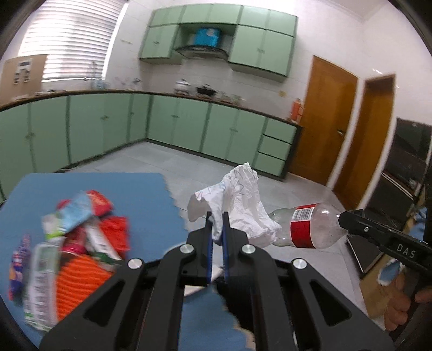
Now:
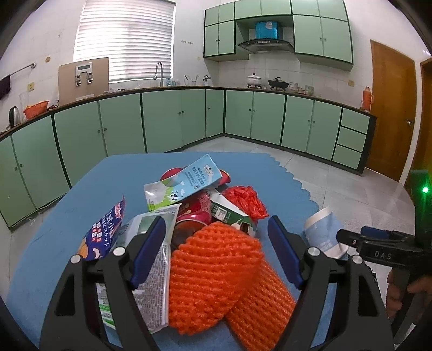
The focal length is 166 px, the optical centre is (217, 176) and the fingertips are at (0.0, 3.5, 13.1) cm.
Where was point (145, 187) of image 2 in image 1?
[43, 218]
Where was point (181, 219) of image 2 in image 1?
[63, 251]
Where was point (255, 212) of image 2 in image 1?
[116, 245]
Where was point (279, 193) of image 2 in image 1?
[156, 220]
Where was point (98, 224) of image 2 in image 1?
[16, 251]
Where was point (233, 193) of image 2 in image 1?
[108, 226]
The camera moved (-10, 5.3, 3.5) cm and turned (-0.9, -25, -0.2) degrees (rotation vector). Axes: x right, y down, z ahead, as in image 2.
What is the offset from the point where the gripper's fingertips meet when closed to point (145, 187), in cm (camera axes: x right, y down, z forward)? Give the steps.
Same point in image 1: (43, 218)
Lens distortion: too large to triangulate
Depth ≈ 23.7 cm
Right of the camera ≈ -11.1 cm
Down from the camera ≈ 1.6 cm
Offset = (right, down, depth) − fingertips = (-11.1, 1.6, 23.7) − (0.0, 3.5, 13.1) = (-11.1, -1.9, 10.6) cm
Is that point where the fingertips would close? no
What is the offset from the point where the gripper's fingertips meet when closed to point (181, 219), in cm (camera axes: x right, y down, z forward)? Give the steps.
Same point in image 1: (63, 251)
Lens distortion: too large to triangulate
Depth ≈ 18.5 cm
Right of the camera = (x − centre x) × depth ÷ focal length = (181 − 217) × 18.5 ÷ 166 = -4.0 cm
Down from the camera = (y − centre y) × depth ÷ focal length = (219 − 176) × 18.5 ÷ 166 = 4.8 cm
Offset = (right, down, depth) − fingertips = (-4.0, 4.8, 18.5) − (0.0, 3.5, 13.1) = (-4.0, 1.3, 5.4) cm
Is that point where the fingertips would close? no
